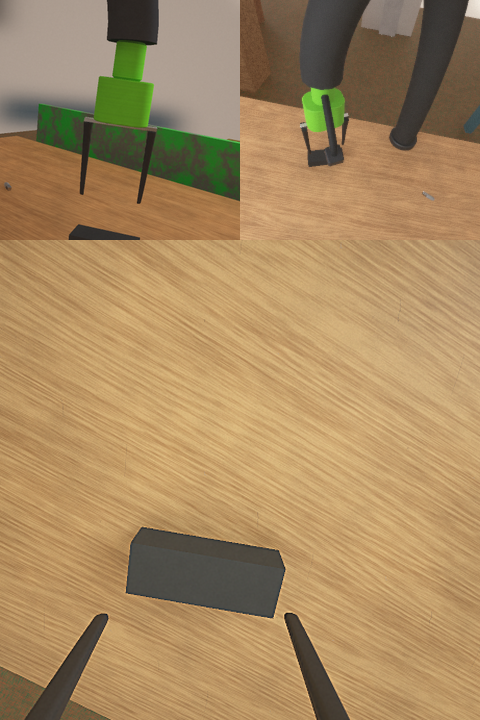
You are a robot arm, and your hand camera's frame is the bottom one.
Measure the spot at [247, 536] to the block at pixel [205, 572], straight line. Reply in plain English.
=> Estimated: 40 millimetres.
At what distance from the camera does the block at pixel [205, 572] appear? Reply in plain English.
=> That's 189 millimetres.
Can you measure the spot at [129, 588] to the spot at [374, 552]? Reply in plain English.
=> Around 171 millimetres.
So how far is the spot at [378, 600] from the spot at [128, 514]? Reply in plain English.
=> Close to 193 millimetres.
